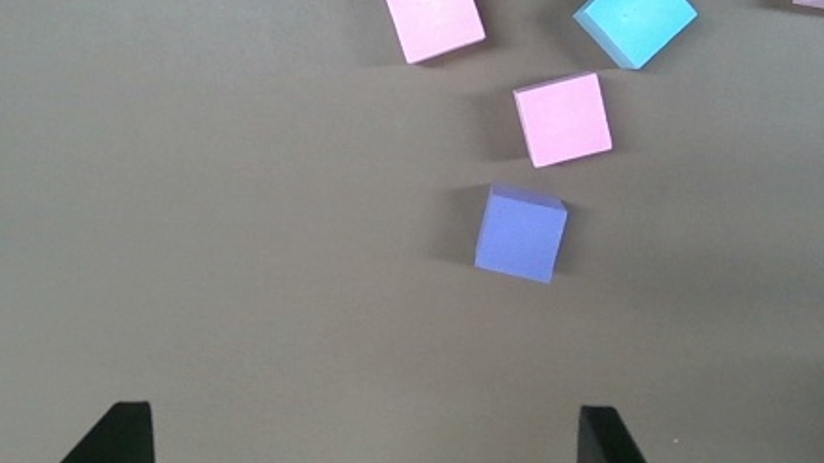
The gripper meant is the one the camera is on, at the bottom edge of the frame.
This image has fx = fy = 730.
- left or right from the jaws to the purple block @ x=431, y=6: right
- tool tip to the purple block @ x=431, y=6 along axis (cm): 40.4
